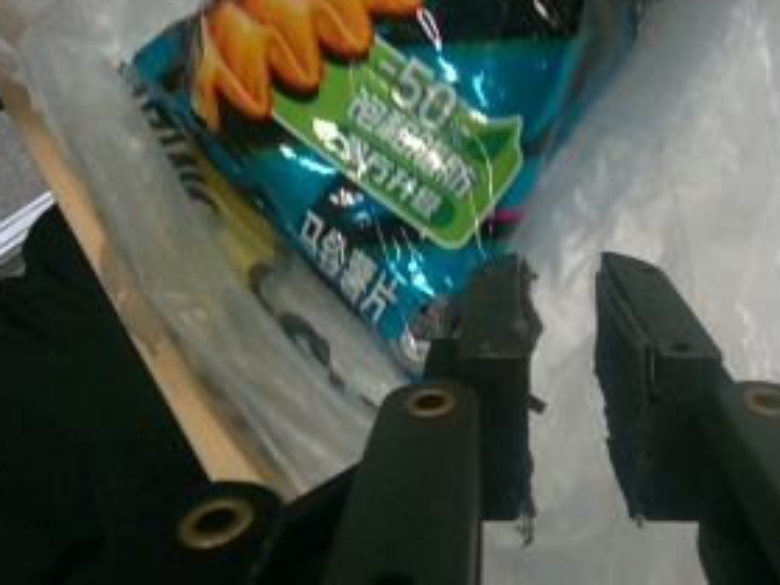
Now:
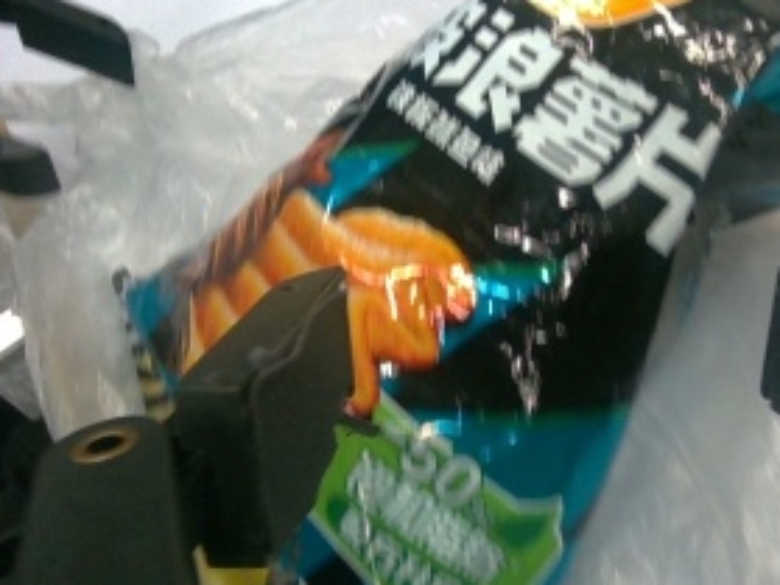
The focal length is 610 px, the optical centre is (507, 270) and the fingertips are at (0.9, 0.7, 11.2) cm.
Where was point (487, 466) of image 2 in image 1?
[462, 90]
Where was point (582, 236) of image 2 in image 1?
out of view
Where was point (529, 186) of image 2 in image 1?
out of view
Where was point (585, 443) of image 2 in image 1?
[543, 67]
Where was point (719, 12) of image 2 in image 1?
out of view
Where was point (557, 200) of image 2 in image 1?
out of view
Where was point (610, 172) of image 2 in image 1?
out of view
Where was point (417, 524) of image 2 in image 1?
[405, 144]
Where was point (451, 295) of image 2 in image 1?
out of view
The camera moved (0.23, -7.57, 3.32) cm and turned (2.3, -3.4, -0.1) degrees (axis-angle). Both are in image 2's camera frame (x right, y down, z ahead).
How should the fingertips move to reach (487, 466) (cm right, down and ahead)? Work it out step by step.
Same point in image 1: (462, 90)
Lens distortion: small
Corrected for the turn = (462, 90) rotated by (-2.3, 3.4, 0.1) degrees = (499, 117)
Disparity in y = 117 − 466 = -349 px
Pixels from centre = 117 − 270 = -153 px
Depth = (focal length × move down − pixels from centre × move ahead) ÷ disparity = (610 × (-7.57) − (-153) × 3.32) ÷ (-349) = (-4617.7 − (-507.96)) ÷ (-349) = -4109.74 ÷ (-349) = 11.8 cm
Right of the camera = (x − centre x) × depth ÷ focal length = (487 − 507) × 11.8 ÷ 610 = -0.4 cm
Down from the camera = (y − centre y) × depth ÷ focal length = (466 − 270) × 11.8 ÷ 610 = 3.8 cm
From the fingertips = (right, down, depth) − fingertips = (-0.4, 3.8, 11.8) − (0.9, 0.7, 11.2) = (-1.3, 3.1, 0.6) cm
Between the fingers? no
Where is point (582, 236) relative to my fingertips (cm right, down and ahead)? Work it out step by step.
Same point in image 1: out of view, so can't triangulate
Depth ≈ 11.7 cm
Right of the camera = (x − centre x) × depth ÷ focal length = (582 − 507) × 11.7 ÷ 610 = 1.4 cm
Down from the camera = (y − centre y) × depth ÷ focal length = (236 − 270) × 11.7 ÷ 610 = -0.7 cm
From the fingertips = (right, down, depth) − fingertips = (1.4, -0.7, 11.7) − (0.9, 0.7, 11.2) = (0.5, -1.4, 0.5) cm
Between the fingers? maybe
